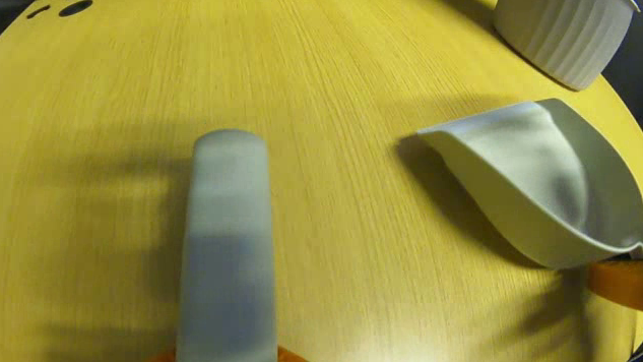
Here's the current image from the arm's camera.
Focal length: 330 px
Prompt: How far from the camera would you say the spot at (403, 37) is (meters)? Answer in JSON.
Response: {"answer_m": 0.33}

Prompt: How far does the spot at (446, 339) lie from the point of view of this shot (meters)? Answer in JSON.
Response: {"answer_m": 0.17}

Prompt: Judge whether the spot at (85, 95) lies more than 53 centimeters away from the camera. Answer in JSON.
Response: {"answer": false}

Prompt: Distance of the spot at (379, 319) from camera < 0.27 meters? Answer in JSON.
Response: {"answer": true}

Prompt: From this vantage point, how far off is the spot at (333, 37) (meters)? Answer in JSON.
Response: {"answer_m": 0.30}

